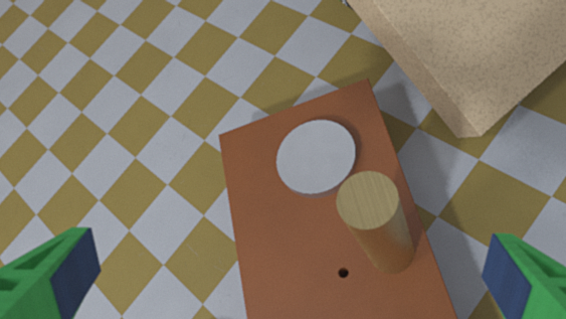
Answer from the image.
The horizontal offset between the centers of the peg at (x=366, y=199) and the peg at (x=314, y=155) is 6 cm.
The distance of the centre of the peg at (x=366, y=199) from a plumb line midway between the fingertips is 3 cm.
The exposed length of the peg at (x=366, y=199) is 7 cm.
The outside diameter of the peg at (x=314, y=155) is 4 cm.
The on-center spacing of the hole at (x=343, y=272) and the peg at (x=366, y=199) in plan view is 2 cm.
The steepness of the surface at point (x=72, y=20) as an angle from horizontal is 0°.
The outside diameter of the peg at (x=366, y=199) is 2 cm.
